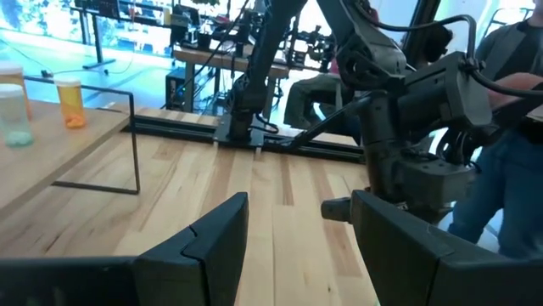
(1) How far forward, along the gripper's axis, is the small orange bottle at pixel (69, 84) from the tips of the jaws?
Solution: 24.0 cm
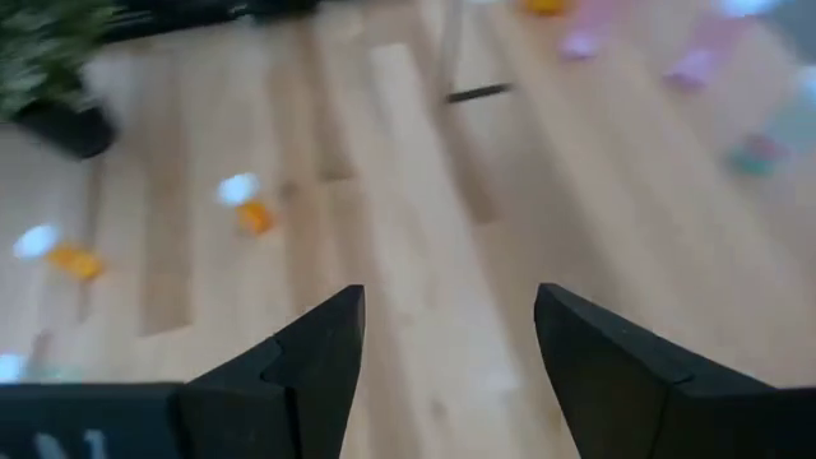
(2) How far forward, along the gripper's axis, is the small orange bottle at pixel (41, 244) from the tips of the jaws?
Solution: 20.5 cm
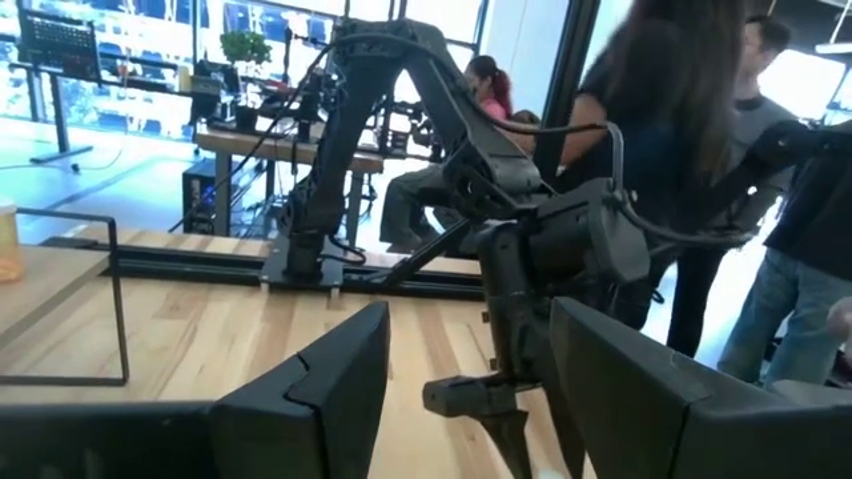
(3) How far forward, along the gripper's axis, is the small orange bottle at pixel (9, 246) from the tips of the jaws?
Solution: 20.0 cm
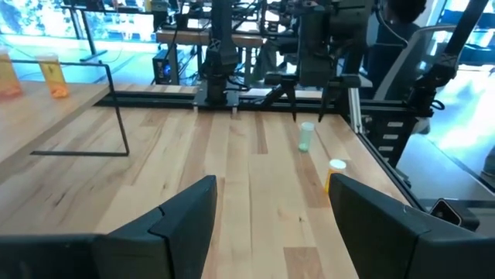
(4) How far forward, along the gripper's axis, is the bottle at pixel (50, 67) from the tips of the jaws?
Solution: 25.8 cm
